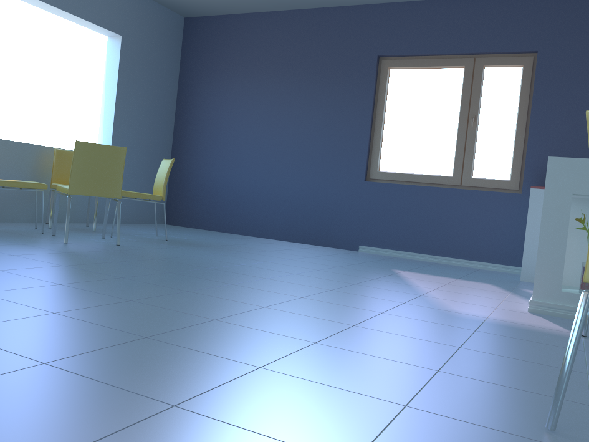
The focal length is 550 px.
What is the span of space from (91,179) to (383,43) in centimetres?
321

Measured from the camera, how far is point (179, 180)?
6.61 metres

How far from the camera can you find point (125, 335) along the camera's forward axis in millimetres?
1619

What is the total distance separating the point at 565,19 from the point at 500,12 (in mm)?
542

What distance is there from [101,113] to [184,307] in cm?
437

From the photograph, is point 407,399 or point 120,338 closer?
point 407,399

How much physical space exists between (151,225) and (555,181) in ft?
14.7

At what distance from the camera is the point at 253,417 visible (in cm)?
112

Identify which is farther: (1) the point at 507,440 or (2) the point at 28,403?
(1) the point at 507,440

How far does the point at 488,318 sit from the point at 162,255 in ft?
6.81

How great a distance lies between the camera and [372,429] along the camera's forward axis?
1.13m

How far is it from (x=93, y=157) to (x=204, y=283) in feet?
5.30

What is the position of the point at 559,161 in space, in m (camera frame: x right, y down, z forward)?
(1.34, -0.30, 2.80)

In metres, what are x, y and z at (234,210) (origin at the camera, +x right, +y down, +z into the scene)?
(-0.69, -0.12, 6.25)

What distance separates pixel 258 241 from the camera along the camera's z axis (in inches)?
219

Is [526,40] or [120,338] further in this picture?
[526,40]

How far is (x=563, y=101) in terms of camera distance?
4.78 meters

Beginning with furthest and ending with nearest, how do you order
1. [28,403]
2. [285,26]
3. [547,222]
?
[285,26] → [547,222] → [28,403]

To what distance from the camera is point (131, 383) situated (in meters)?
1.24

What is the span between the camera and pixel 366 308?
8.06 ft

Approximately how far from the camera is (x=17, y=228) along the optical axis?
438 cm

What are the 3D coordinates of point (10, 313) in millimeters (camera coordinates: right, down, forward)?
(-895, 290, 1736)

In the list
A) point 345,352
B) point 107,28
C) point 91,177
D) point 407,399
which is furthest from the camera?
point 107,28
